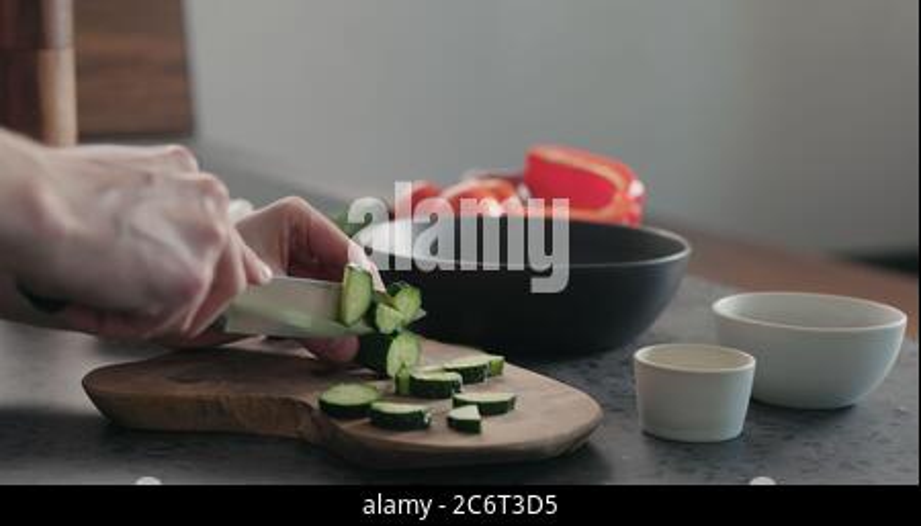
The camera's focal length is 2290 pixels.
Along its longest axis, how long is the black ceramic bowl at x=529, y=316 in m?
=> 0.19 meters
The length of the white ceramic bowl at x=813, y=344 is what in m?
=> 0.11 meters
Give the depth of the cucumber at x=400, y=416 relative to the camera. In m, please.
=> 1.25 meters
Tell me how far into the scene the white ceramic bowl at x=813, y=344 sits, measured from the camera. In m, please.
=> 1.34 meters
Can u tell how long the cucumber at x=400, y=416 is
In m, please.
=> 0.03 meters
